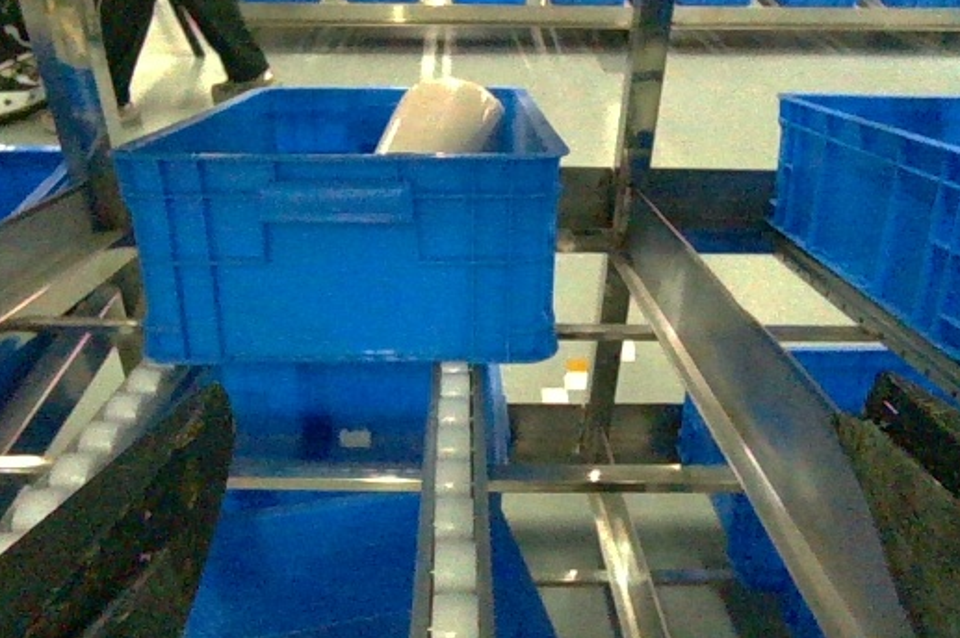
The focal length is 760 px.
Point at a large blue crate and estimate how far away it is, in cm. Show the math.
Position in the image: (294, 243)
Edges: (135, 226), (554, 224)
Size in the image = sqrt((554 - 135)^2 + (226 - 224)^2) = 419 px
Real size ≈ 29.6 cm
Depth = focal length * real size / size in the image = 760 * 29.6 / 419 = 53.7 cm
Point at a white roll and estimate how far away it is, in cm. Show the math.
Position in the image: (455, 609)
Edges: (431, 625), (478, 625)
Size in the image = 478 - 431 = 47 px
Real size ≈ 2.2 cm
Depth = focal length * real size / size in the image = 760 * 2.2 / 47 = 35.6 cm
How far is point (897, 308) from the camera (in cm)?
66.6
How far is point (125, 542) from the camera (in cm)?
7.4
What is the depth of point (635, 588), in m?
0.897
